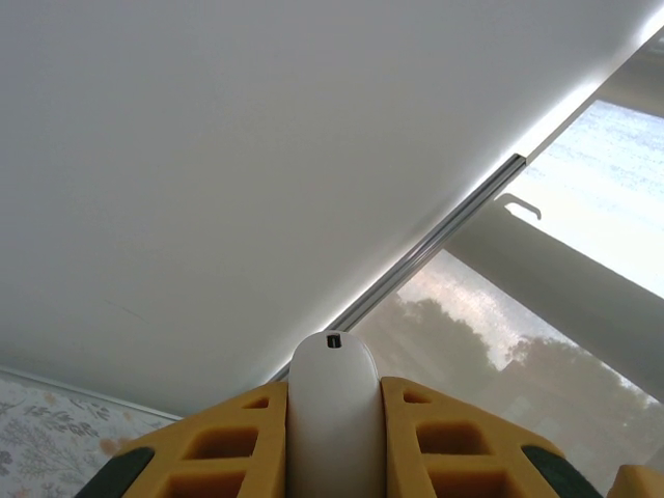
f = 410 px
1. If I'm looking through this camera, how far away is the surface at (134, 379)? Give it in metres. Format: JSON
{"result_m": 0.732}
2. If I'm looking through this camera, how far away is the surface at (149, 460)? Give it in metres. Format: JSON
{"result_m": 0.061}
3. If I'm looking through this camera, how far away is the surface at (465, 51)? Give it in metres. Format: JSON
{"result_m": 0.738}
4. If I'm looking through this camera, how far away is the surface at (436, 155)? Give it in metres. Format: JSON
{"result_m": 0.851}
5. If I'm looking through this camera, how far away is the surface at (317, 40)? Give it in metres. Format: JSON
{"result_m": 0.579}
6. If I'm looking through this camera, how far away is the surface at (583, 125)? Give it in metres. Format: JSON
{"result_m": 0.996}
